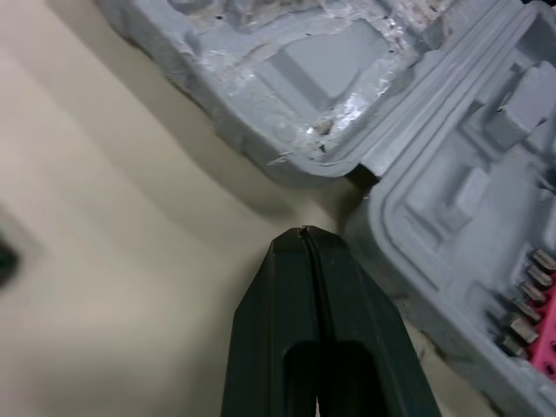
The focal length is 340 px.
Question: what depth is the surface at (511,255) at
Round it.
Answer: 13cm.

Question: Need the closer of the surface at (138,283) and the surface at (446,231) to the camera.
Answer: The surface at (138,283).

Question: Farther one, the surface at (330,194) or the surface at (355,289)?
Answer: The surface at (330,194).

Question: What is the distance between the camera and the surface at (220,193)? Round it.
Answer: 11cm.

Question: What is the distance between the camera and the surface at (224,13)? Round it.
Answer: 12cm.

